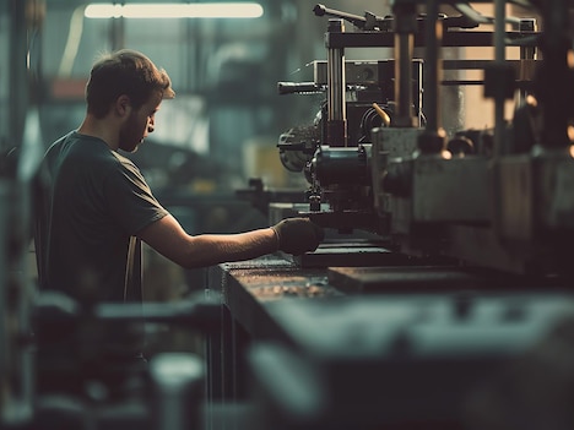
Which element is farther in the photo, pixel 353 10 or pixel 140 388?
pixel 353 10

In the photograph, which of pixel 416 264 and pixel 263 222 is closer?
pixel 416 264

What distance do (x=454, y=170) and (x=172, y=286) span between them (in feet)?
11.1

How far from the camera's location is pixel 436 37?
1.66 m

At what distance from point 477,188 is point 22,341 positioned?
29.9 inches

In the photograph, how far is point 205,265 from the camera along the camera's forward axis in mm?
2496

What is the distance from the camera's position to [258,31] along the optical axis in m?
5.51

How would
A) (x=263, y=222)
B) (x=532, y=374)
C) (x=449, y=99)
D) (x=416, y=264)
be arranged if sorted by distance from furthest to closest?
(x=263, y=222)
(x=449, y=99)
(x=416, y=264)
(x=532, y=374)

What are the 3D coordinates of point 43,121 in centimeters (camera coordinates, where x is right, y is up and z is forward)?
(-128, 49, 538)

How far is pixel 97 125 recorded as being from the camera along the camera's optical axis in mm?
2694

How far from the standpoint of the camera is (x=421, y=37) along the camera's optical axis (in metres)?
2.54

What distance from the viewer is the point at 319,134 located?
2663mm

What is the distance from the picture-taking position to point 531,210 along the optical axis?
1.31 metres

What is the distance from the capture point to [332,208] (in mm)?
2427

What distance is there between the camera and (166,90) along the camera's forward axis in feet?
9.19

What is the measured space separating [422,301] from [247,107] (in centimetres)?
451

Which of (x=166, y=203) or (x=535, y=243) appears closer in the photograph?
(x=535, y=243)

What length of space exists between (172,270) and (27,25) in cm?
357

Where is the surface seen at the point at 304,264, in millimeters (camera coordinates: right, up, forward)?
(42, -116, 2439)

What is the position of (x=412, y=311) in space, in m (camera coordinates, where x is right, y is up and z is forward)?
(0.12, -0.09, 0.96)

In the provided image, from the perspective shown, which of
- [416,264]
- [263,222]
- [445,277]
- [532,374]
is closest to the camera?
[532,374]

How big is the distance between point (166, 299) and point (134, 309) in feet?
11.7

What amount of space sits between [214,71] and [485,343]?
4.73 m
